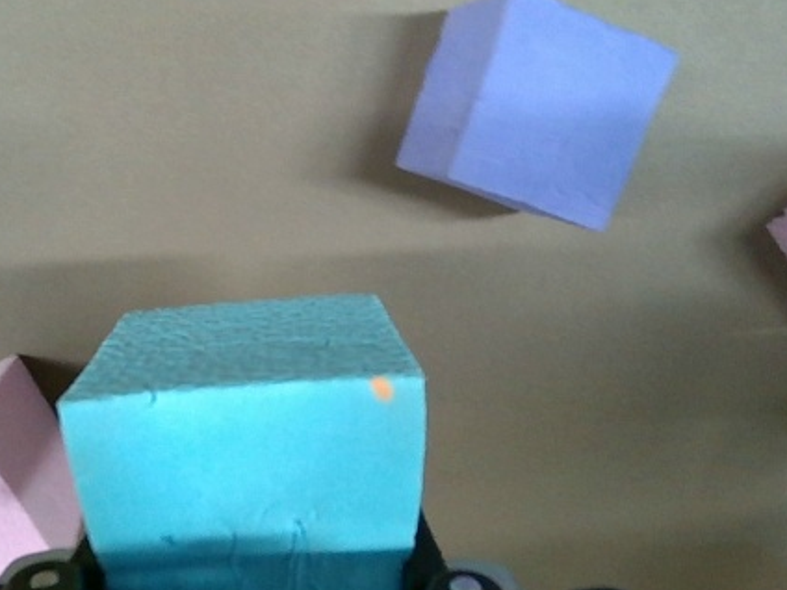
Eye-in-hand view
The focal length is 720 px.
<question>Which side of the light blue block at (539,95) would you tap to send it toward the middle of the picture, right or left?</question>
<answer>Right.</answer>
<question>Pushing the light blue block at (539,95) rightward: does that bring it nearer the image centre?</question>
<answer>No.</answer>
